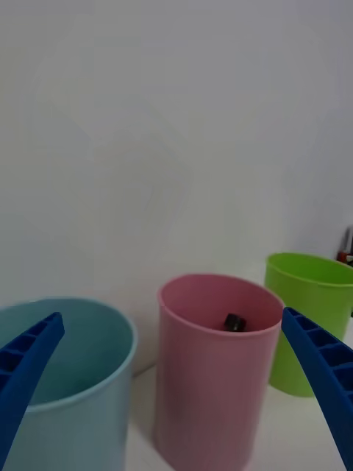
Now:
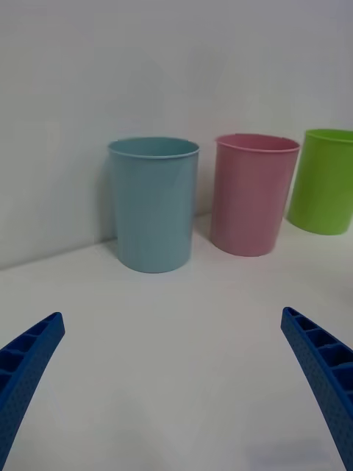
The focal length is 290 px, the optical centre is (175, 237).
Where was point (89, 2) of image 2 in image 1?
out of view
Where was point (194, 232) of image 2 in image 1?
[128, 425]
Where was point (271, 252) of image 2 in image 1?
[249, 456]
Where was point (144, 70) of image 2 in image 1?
[38, 197]
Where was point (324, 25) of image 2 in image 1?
[265, 140]
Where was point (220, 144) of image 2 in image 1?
[166, 312]
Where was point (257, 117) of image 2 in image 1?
[204, 240]
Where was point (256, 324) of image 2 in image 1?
out of view
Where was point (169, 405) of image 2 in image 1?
out of view
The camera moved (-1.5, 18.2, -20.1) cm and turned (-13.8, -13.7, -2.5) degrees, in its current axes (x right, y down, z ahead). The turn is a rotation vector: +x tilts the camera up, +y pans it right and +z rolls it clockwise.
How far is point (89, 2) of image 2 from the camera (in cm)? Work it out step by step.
Same point in image 1: out of view, so can't triangulate
Depth by eye ≈ 45.2 cm
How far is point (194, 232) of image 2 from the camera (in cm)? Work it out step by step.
Same point in image 1: (128, 425)
Lens distortion: small
With the camera's turn undone = (128, 425) rotated by (13.8, 13.7, 2.5) degrees = (194, 336)
Parallax in y = 336 − 232 = 104 px
Pixels from centre = 336 − 237 = 99 px
Depth = (focal length × move down − pixels from centre × move ahead) ÷ parallax = (290 × 18.2 − 99 × (-20.1)) ÷ 104 = (5278 − (-1989.9)) ÷ 104 = 7267.9 ÷ 104 = 69.9 cm
